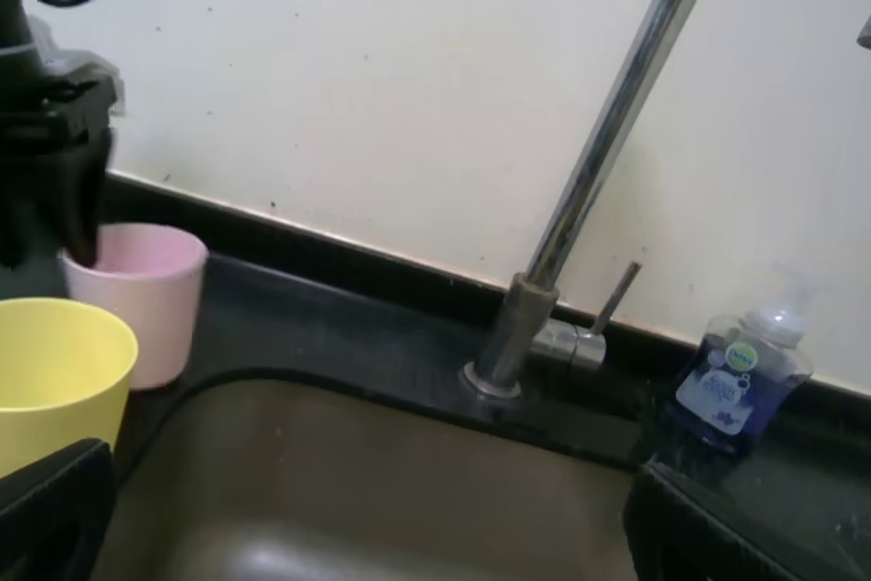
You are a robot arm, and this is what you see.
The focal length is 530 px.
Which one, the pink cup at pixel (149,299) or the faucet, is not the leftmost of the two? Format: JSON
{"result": "the faucet"}
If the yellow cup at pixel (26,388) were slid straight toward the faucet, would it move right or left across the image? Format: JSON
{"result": "right"}
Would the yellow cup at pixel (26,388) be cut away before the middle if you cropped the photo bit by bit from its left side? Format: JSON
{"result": "yes"}
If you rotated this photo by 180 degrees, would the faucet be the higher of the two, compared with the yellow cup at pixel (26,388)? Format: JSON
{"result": "no"}
